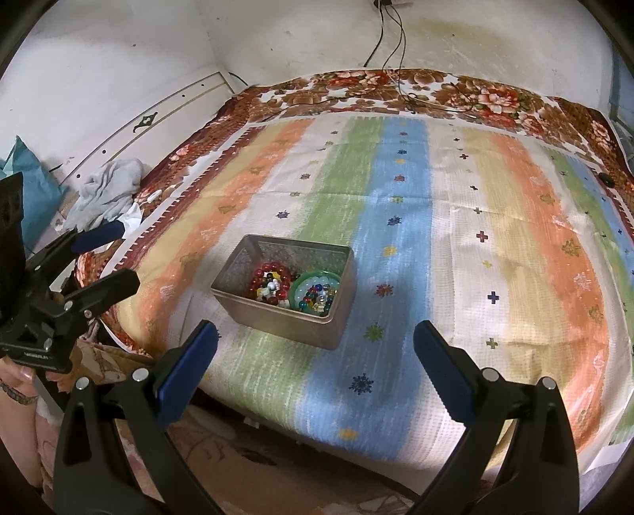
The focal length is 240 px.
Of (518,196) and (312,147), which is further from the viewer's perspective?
(312,147)

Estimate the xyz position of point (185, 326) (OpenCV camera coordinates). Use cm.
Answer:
(-18.6, 9.9, 29.9)

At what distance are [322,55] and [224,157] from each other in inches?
29.73

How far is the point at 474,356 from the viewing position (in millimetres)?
204

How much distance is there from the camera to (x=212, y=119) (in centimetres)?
98.2

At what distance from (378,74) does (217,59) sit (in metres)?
0.916

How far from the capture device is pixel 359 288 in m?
0.295

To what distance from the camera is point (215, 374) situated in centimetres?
25.2

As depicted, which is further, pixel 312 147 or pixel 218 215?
pixel 312 147

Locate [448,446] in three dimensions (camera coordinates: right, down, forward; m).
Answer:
(0.127, 0.183, 0.155)

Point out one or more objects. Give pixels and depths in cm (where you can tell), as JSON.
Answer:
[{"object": "green bangle", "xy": [295, 295]}, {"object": "stained white wall", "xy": [118, 47]}, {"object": "red beaded bracelet", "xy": [272, 273]}, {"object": "brown-and-red floral blanket", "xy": [396, 87], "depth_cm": 76.1}, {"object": "lid", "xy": [277, 321], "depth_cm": 23.7}]

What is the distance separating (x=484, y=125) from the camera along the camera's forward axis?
0.535m

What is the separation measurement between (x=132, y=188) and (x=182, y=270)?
1.664 feet

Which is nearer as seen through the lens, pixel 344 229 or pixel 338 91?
pixel 344 229

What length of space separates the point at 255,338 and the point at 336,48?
120.6 centimetres

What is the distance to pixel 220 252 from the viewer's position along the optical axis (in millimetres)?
378

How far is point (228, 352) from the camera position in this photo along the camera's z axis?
0.267 metres

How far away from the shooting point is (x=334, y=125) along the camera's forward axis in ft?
2.091
